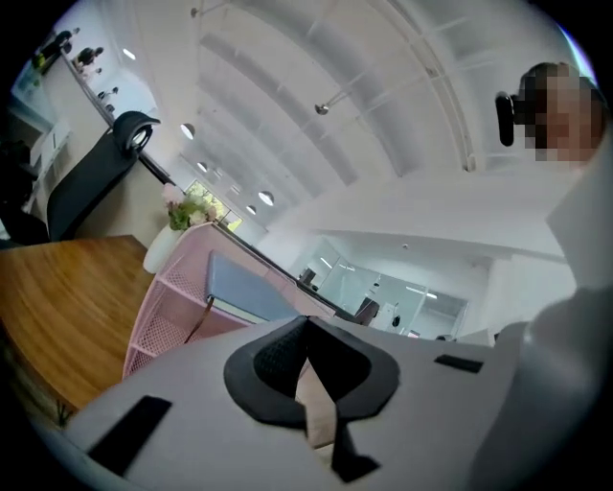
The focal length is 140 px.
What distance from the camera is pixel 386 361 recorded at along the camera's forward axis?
0.158 ft

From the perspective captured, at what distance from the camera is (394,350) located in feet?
0.175
